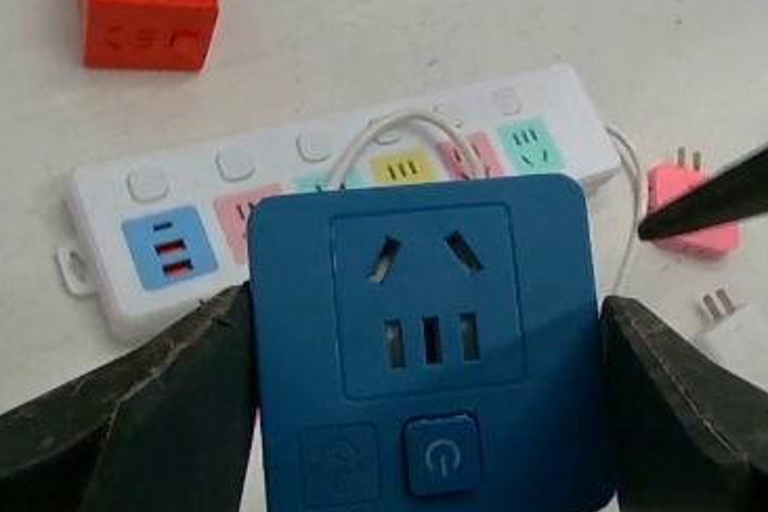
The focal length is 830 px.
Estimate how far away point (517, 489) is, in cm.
13.5
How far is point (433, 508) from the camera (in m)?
0.133
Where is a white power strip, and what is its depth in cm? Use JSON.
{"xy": [160, 219], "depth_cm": 37.1}
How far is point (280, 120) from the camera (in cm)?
45.1
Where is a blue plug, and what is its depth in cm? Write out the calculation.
Location: (427, 313)
Endpoints: (261, 374), (599, 343)
Apparent span = sqrt((599 - 261)**2 + (374 - 343)**2) = 339 px
True span ~ 5.7 cm
Depth = focal length * true span / apparent span = 830 * 5.7 / 339 = 14.0 cm
